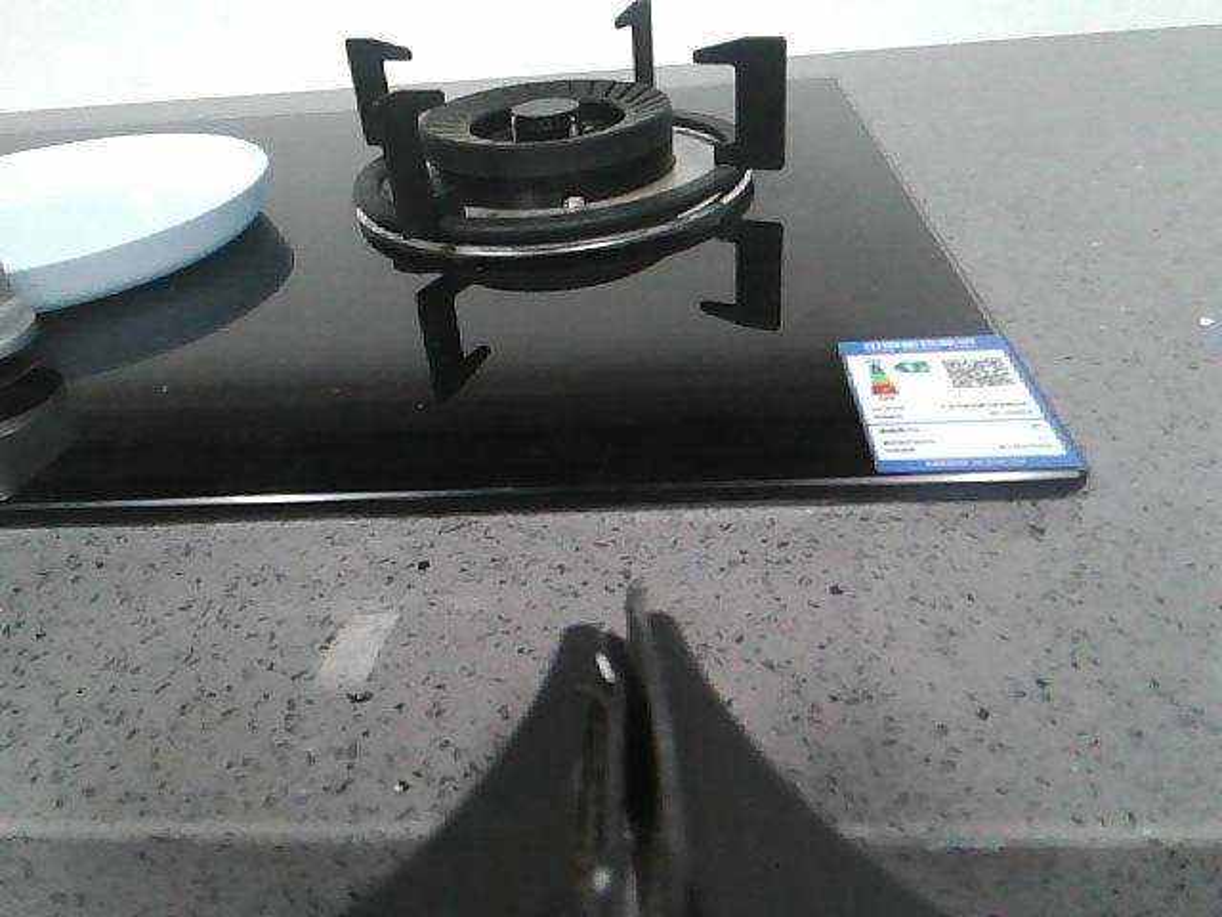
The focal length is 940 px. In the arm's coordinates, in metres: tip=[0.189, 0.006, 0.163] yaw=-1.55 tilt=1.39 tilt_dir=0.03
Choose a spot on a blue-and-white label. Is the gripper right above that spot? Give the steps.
Blue-and-white label: at (949, 402)
Spot straight below the gripper: below the picture
Gap right in the picture ≈ 0.084 m
Gap up in the picture ≈ 0.131 m
Picture right, in the arm's axes = (cos(yaw), sin(yaw)) = (cos(-1.55), sin(-1.55)) = (0.021, -1.000)
Picture up, in the arm's axes = (-sin(yaw), cos(yaw)) = (1.000, 0.021)
Move = gap right · picture right + gap up · picture up = 0.084 · (0.021, -1.000) + 0.131 · (1.000, 0.021) = (0.133, -0.081) m
Target = tip + move = (0.189, 0.006) + (0.133, -0.081) = (0.322, -0.075) m
Length of the move = √(0.133² + (-0.081)²) = 0.156 m
Lined up (within 0.02 m)? 0.156 ≥ 0.02, so no
